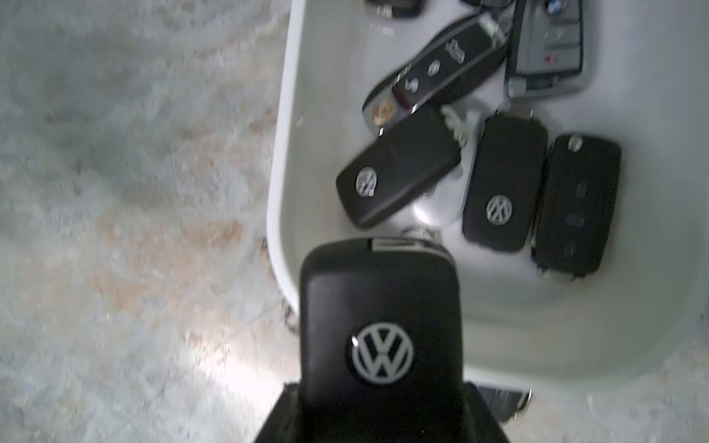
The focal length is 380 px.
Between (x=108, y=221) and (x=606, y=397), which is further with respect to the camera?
(x=108, y=221)

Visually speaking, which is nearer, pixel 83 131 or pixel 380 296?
pixel 380 296

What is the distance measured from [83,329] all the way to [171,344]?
0.056 metres

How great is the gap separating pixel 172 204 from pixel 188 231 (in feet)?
0.062

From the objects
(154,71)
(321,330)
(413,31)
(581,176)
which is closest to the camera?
(321,330)

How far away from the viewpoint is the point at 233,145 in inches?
9.17

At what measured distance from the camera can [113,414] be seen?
0.726ft

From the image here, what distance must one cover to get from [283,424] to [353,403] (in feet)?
0.056

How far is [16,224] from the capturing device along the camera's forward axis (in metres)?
0.244

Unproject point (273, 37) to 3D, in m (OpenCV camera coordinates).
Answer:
(-0.048, -0.103, 0.238)

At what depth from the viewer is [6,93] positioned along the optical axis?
25.7cm

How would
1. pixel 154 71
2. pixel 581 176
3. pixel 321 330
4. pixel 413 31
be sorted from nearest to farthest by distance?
pixel 321 330 < pixel 581 176 < pixel 413 31 < pixel 154 71

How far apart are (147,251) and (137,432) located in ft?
0.319

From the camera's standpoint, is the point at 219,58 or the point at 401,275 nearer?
the point at 401,275

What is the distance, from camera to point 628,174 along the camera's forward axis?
18.7 centimetres

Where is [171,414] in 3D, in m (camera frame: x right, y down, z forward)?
(-0.105, 0.104, 0.217)

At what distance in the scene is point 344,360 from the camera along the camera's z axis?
8.3 centimetres

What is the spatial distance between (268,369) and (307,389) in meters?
0.142

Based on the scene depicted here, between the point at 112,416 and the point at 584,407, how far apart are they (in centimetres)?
26.3

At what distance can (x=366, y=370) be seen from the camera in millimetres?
83

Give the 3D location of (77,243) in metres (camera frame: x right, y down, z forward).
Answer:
(-0.168, 0.013, 0.238)

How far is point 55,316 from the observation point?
23.3 centimetres

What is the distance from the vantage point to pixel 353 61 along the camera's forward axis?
0.715 ft
